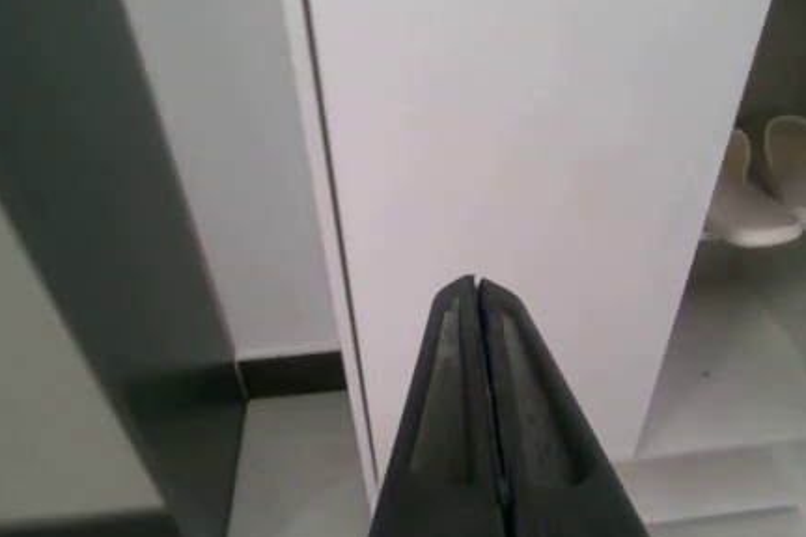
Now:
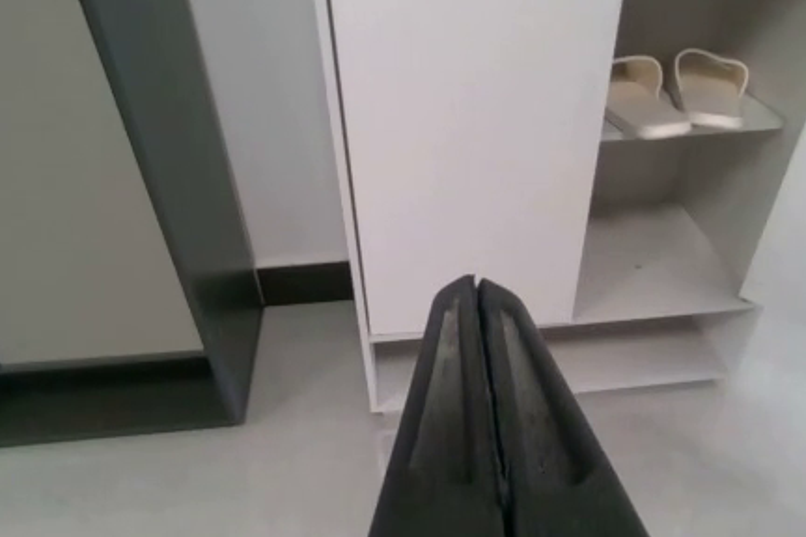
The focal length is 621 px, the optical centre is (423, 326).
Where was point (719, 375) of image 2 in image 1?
[804, 503]
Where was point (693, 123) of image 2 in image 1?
[803, 226]
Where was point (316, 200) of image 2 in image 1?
[308, 283]
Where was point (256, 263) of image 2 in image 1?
[236, 355]
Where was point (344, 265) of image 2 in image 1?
[338, 353]
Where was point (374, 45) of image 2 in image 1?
[385, 152]
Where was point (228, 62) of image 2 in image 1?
[195, 128]
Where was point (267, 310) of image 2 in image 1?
[252, 405]
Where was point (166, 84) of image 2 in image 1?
[105, 179]
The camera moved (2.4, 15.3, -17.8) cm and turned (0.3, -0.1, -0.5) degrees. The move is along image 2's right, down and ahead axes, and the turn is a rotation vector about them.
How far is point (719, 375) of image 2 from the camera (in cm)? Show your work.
Match in image 1: (804, 503)
Lens distortion: small
With the camera's turn undone = (804, 503) rotated by (-0.3, 0.1, 0.5) degrees = (804, 510)
Parallax in y = 510 - 375 = 135 px
Pixels from centre = 510 - 326 = 184 px
Depth = (focal length × move down - pixels from centre × move ahead) / parallax = (621 × 15.3 - 184 × (-17.8)) / 135 = (9501.3 - (-3275.2)) / 135 = 12776.5 / 135 = 94.6 cm
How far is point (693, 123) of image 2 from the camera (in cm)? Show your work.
Match in image 1: (803, 226)
Lens distortion: small
With the camera's turn undone = (803, 226) rotated by (-0.3, 0.1, 0.5) degrees = (805, 233)
Parallax in x = 805 - 693 = 112 px
Pixels from centre = 805 - 423 = 382 px
Depth = (focal length × move right - pixels from centre × move ahead) / parallax = (621 × 2.4 - 382 × (-17.8)) / 112 = (1490.4 - (-6799.6)) / 112 = 8290 / 112 = 74.0 cm
